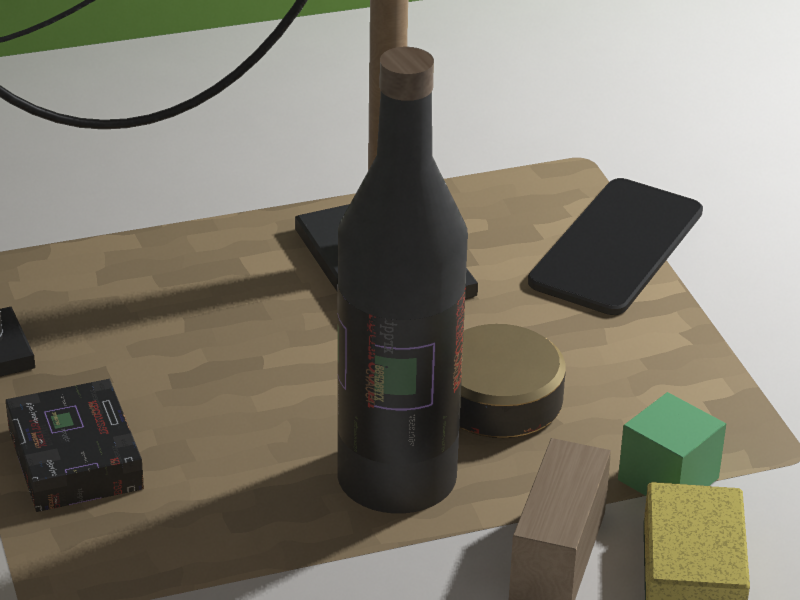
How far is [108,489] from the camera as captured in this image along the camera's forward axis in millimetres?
1367

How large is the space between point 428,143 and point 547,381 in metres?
0.240

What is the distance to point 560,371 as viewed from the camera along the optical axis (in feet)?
4.684

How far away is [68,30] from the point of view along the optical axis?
1.811m

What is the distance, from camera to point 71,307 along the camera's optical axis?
1530mm

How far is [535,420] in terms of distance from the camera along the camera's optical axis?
1418 mm

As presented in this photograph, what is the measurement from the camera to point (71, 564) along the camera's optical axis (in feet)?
4.336

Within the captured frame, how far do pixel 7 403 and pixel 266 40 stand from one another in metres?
0.288

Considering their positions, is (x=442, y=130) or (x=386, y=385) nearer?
(x=386, y=385)

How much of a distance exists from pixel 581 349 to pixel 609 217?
6.00 inches

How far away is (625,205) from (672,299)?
0.109 m

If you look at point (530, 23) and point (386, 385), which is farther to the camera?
point (530, 23)

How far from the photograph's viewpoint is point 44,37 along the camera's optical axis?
180.8 cm

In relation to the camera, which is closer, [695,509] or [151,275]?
[695,509]

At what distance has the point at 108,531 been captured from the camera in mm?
1346

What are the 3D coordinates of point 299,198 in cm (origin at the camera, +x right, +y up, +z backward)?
(-7.5, 7.6, -164.6)

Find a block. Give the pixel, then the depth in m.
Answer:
(559, 522), 1.283 m

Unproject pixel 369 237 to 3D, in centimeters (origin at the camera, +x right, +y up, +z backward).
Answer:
(-1.7, 3.6, -125.6)

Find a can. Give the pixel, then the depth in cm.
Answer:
[509, 381], 141.6 cm
